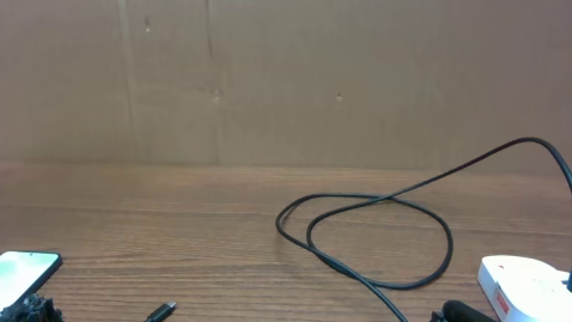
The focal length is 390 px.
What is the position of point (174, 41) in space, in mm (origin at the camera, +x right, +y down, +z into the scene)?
(-171, -182, 584)

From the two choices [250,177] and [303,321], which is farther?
[250,177]

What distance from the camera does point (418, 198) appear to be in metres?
0.536

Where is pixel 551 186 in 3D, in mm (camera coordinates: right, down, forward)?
(364, 35, 566)

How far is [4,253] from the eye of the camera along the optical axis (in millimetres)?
419

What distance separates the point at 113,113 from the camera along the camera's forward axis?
25.01 inches

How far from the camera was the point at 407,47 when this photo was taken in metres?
0.562

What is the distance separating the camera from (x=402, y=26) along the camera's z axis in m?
0.552

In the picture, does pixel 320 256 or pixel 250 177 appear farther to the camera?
pixel 250 177

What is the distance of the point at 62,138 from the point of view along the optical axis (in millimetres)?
663

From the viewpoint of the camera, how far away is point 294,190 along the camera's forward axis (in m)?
0.558

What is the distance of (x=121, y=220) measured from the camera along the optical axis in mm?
486

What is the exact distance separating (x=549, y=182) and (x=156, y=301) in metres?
0.547

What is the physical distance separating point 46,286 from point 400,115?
51.0cm

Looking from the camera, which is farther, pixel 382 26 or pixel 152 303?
pixel 382 26

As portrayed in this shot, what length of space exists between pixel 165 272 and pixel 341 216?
22.5cm

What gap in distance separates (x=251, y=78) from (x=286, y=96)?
60 mm

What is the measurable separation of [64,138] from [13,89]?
117 mm

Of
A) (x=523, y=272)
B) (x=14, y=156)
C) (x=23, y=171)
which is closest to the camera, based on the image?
(x=523, y=272)

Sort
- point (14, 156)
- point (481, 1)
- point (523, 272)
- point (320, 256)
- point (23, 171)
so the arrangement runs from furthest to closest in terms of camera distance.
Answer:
point (14, 156), point (23, 171), point (481, 1), point (320, 256), point (523, 272)

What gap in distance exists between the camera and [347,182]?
581 mm

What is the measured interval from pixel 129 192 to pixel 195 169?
0.380 feet

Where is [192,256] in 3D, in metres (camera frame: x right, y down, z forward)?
(-0.104, 0.105, 0.416)
